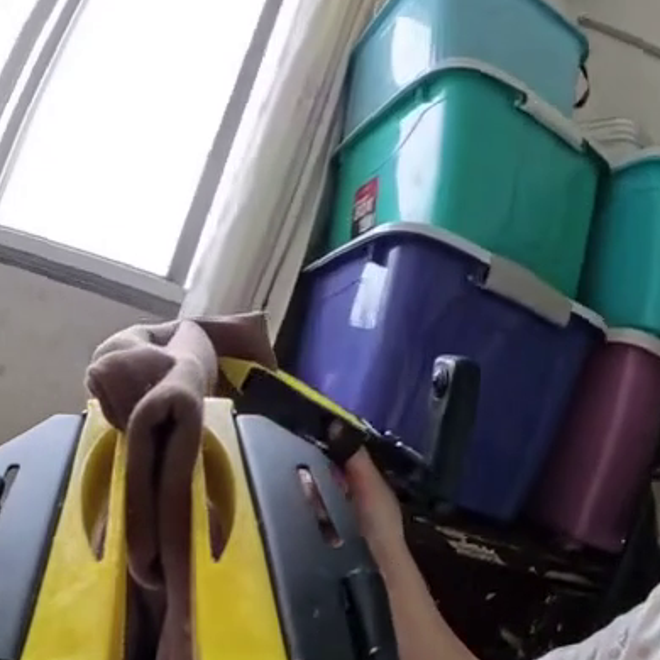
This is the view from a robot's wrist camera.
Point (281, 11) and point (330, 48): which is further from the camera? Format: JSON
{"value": "point (281, 11)"}
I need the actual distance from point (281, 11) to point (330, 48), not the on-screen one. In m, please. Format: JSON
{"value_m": 0.58}
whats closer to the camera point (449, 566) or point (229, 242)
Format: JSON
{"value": "point (449, 566)"}
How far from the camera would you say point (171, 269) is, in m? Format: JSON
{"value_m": 1.45}
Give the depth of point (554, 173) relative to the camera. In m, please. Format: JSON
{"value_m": 0.86}
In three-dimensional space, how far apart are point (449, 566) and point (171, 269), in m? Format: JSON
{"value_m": 1.16}
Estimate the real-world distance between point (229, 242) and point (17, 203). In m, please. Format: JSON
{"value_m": 0.82}
